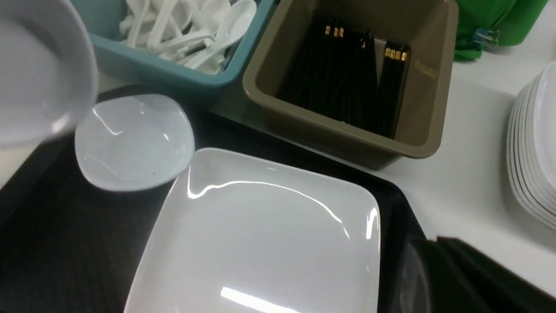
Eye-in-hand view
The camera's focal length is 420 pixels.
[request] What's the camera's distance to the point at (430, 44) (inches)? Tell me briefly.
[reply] The estimated depth of the point at (430, 44) from the camera is 23.9 in.
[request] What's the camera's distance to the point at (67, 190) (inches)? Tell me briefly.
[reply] The estimated depth of the point at (67, 190) from the camera is 18.2 in.
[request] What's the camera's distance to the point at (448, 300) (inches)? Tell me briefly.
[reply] The estimated depth of the point at (448, 300) from the camera is 3.3 in.
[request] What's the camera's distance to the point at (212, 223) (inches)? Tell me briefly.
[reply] The estimated depth of the point at (212, 223) from the camera is 18.2 in.
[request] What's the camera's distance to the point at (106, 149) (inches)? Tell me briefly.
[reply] The estimated depth of the point at (106, 149) from the camera is 18.8 in.
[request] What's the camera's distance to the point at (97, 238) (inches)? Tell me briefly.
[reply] The estimated depth of the point at (97, 238) from the camera is 17.2 in.
